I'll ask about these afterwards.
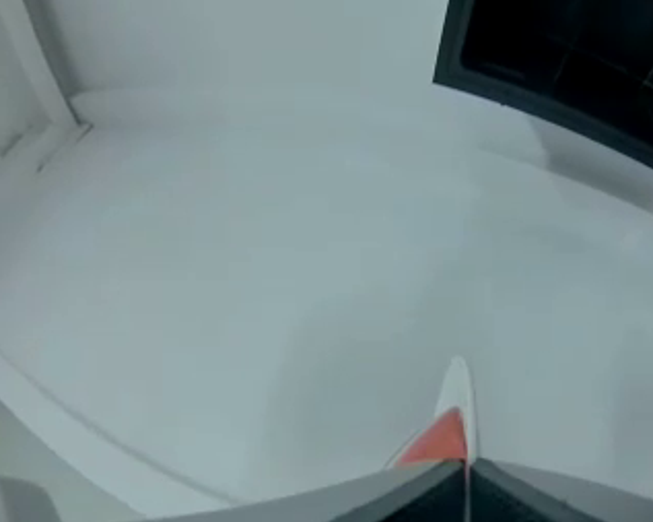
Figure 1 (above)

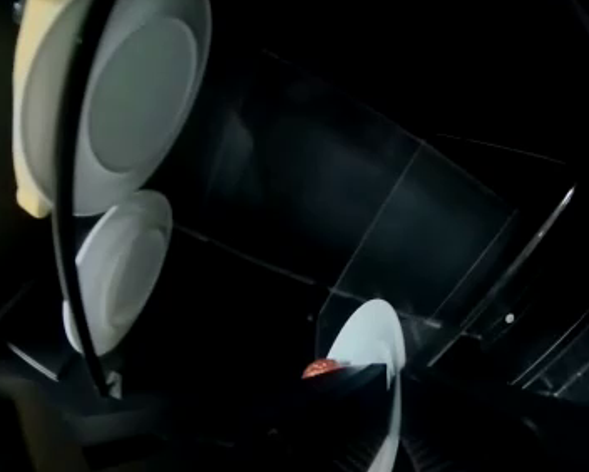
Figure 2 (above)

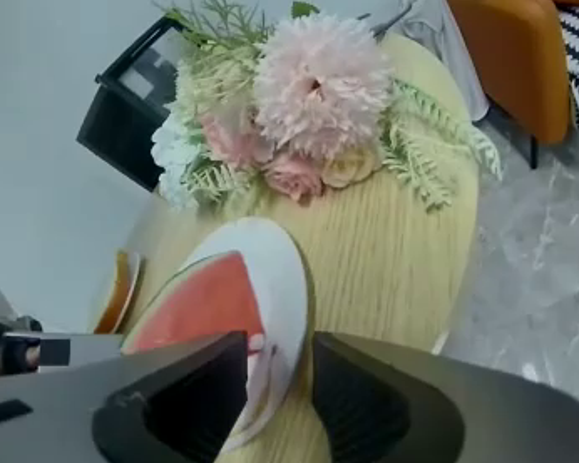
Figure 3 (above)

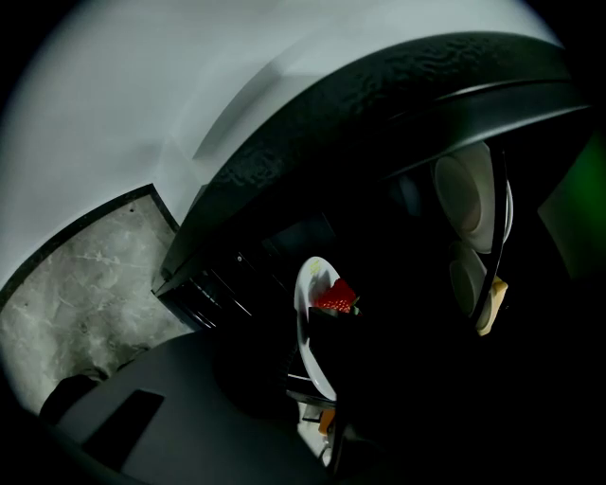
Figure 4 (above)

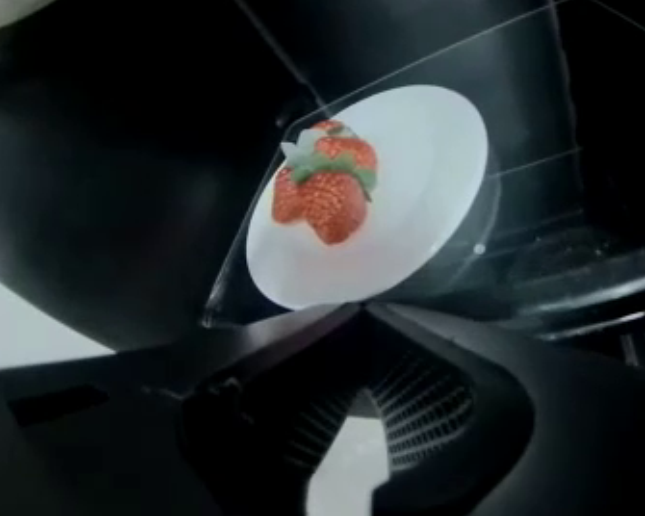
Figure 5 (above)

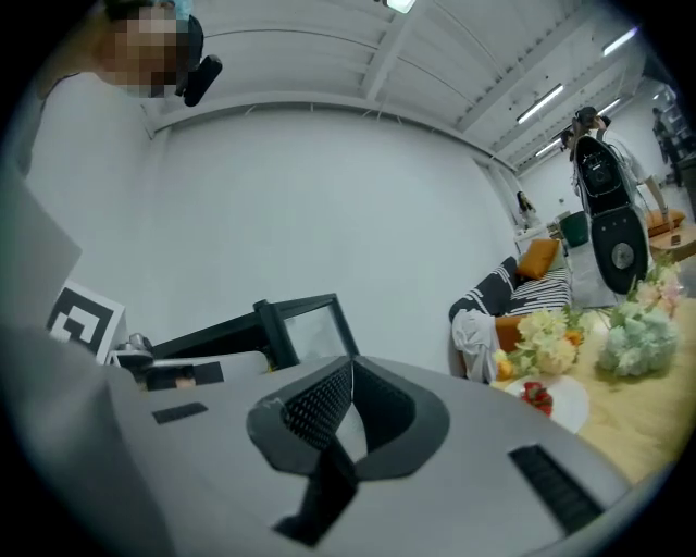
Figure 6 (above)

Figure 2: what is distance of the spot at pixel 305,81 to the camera approximately 11.7 inches
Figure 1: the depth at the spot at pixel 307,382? approximately 23.4 inches
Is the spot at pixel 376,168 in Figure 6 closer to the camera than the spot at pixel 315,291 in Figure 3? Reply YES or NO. NO
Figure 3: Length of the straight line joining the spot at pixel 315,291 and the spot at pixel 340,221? approximately 1.6 inches
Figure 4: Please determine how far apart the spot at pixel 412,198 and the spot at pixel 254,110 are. approximately 17.3 inches
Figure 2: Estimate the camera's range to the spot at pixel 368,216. approximately 13.8 inches
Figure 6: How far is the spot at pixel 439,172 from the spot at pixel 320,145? approximately 50.5 inches
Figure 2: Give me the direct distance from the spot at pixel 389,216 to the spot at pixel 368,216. approximately 1.1 inches
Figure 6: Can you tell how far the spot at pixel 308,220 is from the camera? approximately 33.0 inches
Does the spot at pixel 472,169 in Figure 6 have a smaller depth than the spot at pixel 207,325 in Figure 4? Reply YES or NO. NO
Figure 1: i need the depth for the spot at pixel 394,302 approximately 25.9 inches
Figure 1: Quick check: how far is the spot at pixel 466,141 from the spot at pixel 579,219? approximately 15.7 inches
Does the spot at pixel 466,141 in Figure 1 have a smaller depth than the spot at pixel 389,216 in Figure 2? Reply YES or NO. NO
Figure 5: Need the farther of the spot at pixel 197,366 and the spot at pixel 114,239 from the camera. the spot at pixel 114,239
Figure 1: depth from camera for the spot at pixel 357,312 approximately 25.9 inches
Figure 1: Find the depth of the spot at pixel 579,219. approximately 26.8 inches
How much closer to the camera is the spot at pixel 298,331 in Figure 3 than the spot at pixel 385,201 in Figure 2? 8.7 inches
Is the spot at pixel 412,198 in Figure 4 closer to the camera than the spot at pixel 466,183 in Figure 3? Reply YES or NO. NO
